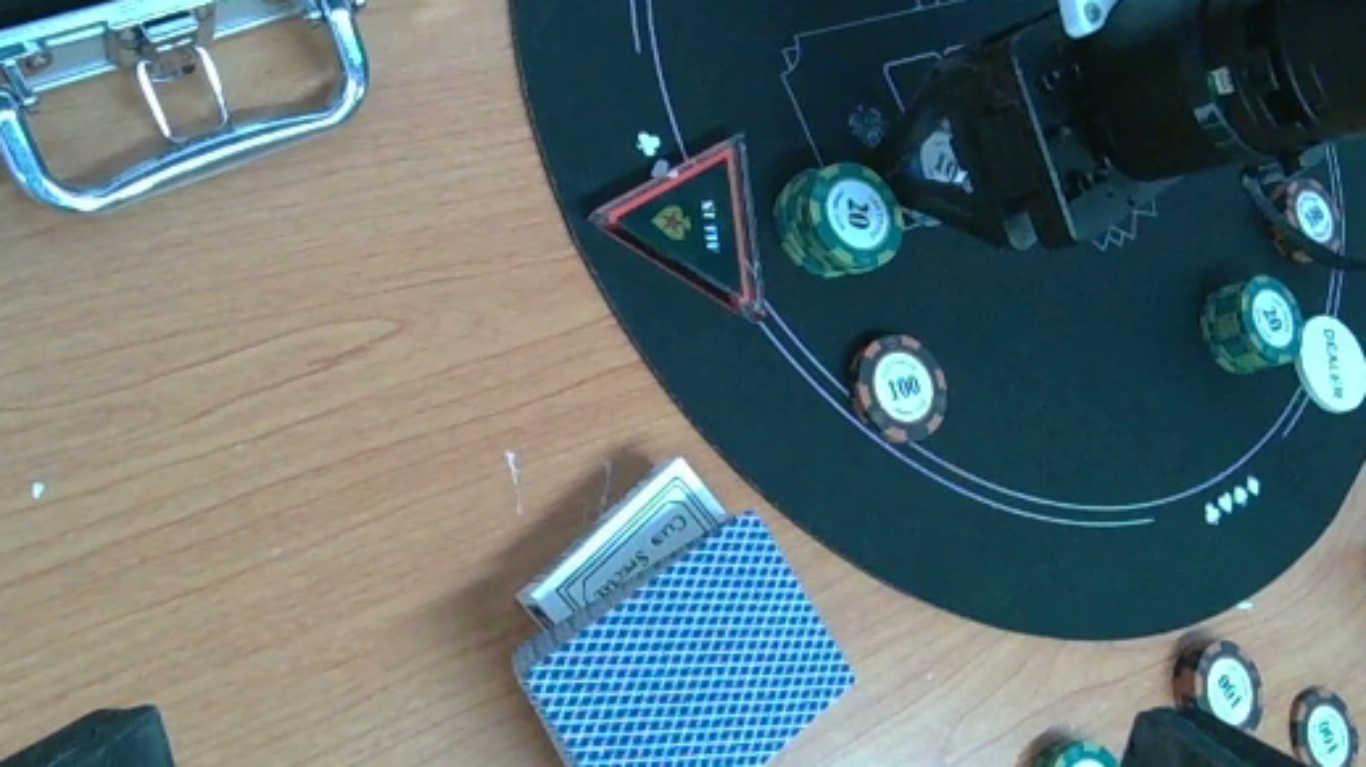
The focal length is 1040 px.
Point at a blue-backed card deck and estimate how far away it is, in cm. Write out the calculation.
Position in the image: (676, 686)
Endpoints: (568, 764), (817, 615)
Size in the image = √((817 − 568)² + (764 − 615)²) = 290 px
Physical size ≈ 8.6 cm
Distance = focal length × physical size ÷ size in the image = 1040 × 8.6 ÷ 290 = 30.8 cm
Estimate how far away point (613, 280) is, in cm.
34.6
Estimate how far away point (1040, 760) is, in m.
0.375
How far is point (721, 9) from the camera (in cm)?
38.9
